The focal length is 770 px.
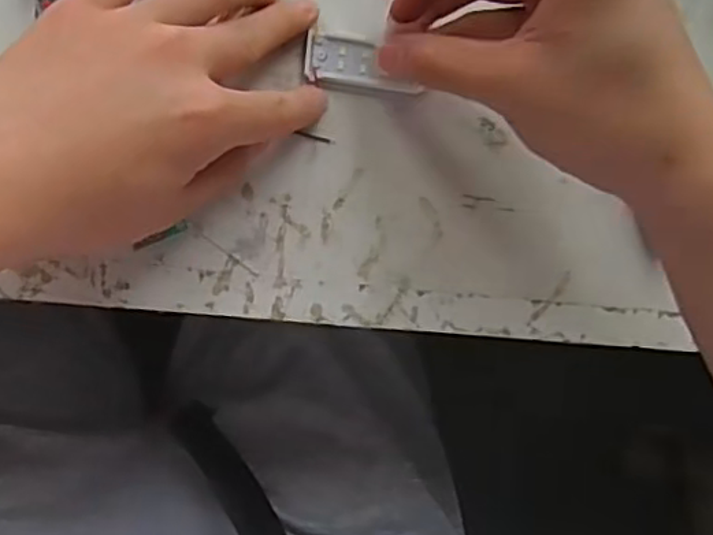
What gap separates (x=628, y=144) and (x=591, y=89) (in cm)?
2.3

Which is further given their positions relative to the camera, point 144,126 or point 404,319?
point 404,319

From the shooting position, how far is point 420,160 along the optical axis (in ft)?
1.129

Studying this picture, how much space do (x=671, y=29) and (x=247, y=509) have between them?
0.287 m

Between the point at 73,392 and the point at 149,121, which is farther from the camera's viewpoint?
the point at 73,392

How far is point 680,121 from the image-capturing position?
26.6 centimetres

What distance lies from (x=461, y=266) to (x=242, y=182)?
10.3cm

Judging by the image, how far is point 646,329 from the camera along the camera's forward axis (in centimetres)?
37.2

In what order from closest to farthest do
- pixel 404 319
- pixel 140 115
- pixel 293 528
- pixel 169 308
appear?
pixel 140 115 → pixel 169 308 → pixel 404 319 → pixel 293 528

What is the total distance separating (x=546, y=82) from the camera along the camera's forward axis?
27.1 centimetres

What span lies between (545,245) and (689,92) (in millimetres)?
106

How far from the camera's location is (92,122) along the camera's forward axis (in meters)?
0.232

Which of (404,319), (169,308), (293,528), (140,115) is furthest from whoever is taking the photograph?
(293,528)

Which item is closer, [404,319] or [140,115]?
[140,115]

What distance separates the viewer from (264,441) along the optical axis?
0.462 metres

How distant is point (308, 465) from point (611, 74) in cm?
28.8

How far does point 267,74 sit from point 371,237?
0.271ft

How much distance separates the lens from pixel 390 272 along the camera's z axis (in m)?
0.336

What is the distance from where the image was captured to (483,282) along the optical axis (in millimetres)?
349

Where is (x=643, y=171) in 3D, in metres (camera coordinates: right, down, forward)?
(0.094, -0.032, 0.277)

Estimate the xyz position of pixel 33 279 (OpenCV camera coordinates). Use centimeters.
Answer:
(-12.8, 0.5, 28.8)

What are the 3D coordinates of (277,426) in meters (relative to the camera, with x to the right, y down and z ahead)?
(-0.049, 0.096, 0.463)

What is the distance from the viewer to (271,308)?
319mm
